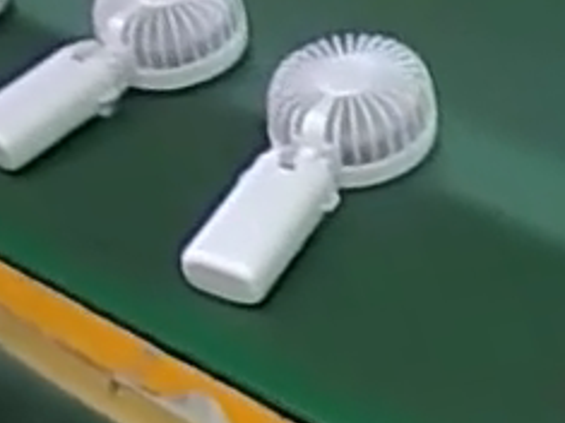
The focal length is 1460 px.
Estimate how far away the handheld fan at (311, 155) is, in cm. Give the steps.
Opposite edges: (180, 269), (421, 57)
True size ≈ 16.1 cm
Apparent size = √((421 - 180)² + (269 - 57)²) = 321 px
Distance from the camera = focal length × true size / apparent size = 1460 × 16.1 / 321 = 73.2 cm
